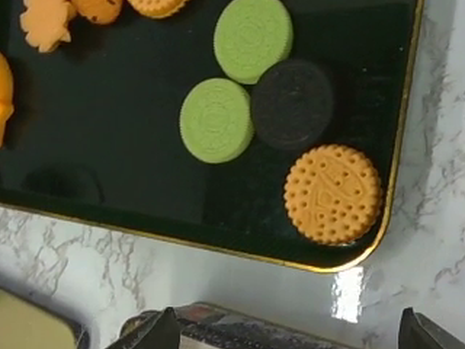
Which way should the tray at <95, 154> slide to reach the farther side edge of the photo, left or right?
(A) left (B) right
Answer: (B) right
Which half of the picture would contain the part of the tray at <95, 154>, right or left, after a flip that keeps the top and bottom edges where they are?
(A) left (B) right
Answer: (B) right
